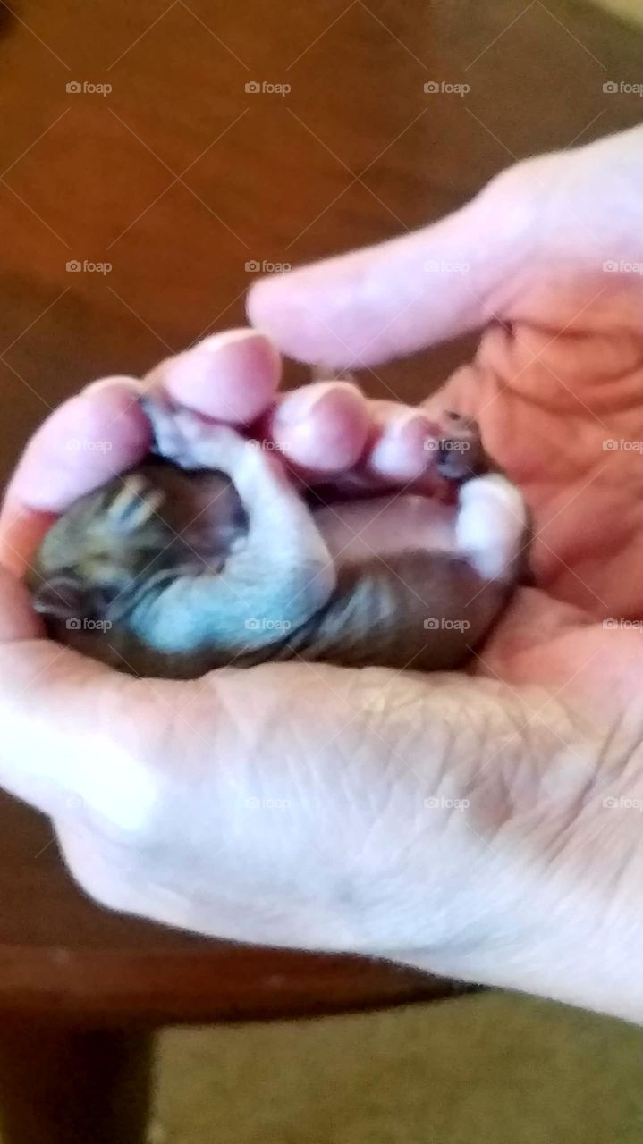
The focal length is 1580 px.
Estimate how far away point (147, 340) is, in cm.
38.0
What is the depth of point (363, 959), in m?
0.293
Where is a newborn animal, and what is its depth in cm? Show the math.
Location: (278, 560)
Opposite edges: (35, 564), (519, 558)
Span in the image = sqrt((519 - 35)^2 + (564 - 558)^2) = 484 px
Physical span: about 9.0 cm
Depth = focal length * physical span / span in the image = 1580 * 9.0 / 484 = 29.4 cm
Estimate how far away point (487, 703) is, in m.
0.288
